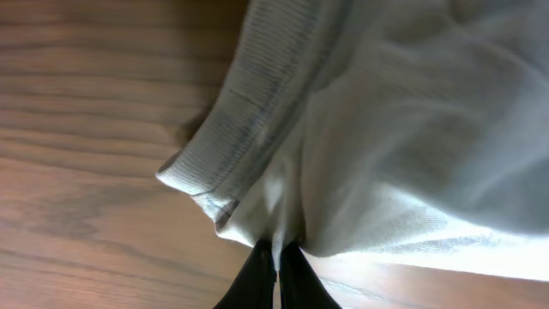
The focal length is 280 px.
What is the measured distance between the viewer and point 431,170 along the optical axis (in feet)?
0.238

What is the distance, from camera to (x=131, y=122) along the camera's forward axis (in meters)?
0.087

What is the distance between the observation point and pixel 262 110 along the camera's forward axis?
76 mm

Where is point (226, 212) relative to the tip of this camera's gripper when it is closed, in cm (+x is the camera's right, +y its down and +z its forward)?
(-1.7, -1.3, 0.4)

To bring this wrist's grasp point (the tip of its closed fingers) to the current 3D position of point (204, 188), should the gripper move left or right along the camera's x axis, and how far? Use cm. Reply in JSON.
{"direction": "left", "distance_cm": 2.3}

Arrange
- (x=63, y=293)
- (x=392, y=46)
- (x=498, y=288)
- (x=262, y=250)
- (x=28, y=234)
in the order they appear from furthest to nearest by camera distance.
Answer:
(x=63, y=293) > (x=28, y=234) > (x=498, y=288) > (x=262, y=250) > (x=392, y=46)

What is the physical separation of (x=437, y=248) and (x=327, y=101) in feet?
0.206

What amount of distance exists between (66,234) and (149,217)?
57mm

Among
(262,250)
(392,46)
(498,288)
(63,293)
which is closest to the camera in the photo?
(392,46)

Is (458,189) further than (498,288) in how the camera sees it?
No

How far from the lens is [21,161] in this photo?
4.27 inches

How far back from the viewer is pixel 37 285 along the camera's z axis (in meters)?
0.187

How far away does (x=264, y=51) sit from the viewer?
67 mm

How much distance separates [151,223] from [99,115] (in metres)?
0.054

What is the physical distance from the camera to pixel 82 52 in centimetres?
7.5

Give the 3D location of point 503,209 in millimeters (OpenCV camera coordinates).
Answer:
(63, 15, 76)

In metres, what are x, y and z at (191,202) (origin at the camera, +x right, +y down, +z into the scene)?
(-0.033, 0.018, 0.107)

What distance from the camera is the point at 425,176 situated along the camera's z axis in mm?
74

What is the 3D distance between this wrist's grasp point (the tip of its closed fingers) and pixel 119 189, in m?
0.066

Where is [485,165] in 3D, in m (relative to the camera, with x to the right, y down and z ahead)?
(0.053, 0.003, 0.069)

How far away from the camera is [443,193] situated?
75 mm

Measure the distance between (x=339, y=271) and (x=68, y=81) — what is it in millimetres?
127

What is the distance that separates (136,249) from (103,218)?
0.024m

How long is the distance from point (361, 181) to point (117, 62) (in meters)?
0.075

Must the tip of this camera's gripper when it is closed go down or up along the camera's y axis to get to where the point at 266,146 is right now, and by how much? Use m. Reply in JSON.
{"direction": "up", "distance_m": 0.036}

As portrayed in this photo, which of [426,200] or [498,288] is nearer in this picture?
[426,200]

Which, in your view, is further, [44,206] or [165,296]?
[165,296]
